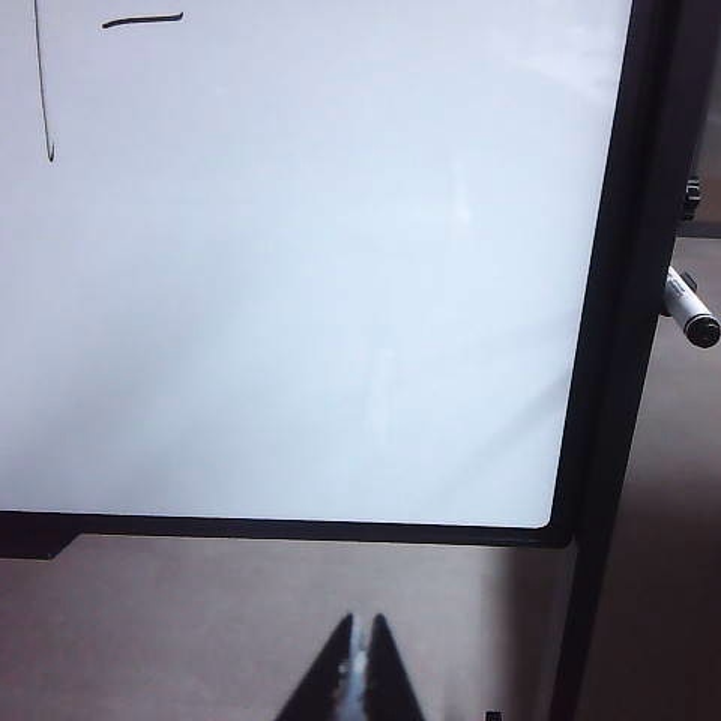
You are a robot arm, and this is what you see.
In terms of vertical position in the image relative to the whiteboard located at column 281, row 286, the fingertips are further down.
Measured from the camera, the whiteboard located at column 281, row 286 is 38 cm away.
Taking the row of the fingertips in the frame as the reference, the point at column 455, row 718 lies below it.
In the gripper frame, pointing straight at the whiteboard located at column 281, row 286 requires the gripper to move down.
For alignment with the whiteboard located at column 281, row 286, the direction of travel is left.
